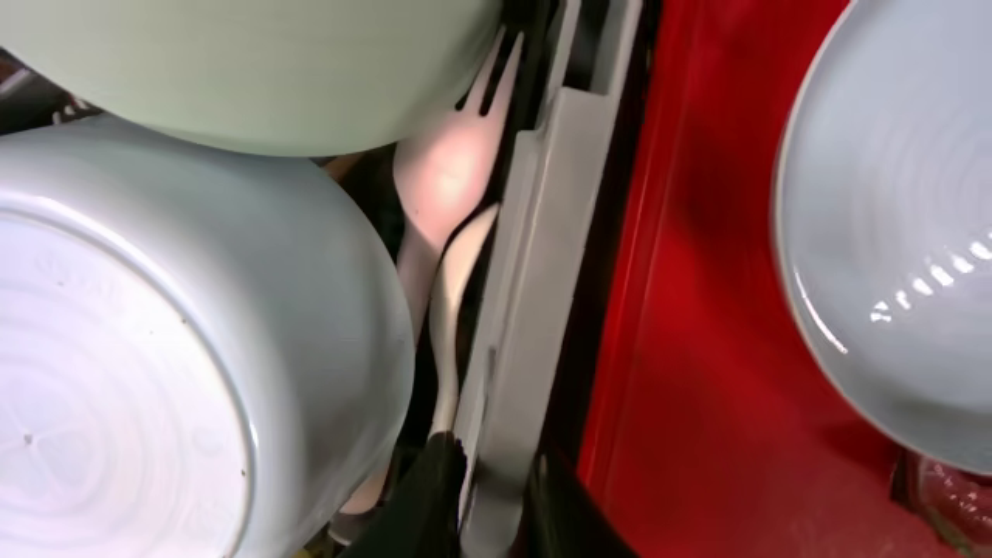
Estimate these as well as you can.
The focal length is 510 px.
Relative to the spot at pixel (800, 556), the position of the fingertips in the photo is higher.
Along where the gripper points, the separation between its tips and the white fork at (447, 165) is 68 mm.
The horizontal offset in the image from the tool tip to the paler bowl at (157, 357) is 55 mm to the left.
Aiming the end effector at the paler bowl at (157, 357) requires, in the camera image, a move up.
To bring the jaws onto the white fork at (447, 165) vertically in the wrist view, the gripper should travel 40 mm up.
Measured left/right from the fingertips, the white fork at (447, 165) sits 13 mm to the left.
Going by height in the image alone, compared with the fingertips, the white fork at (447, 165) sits higher.
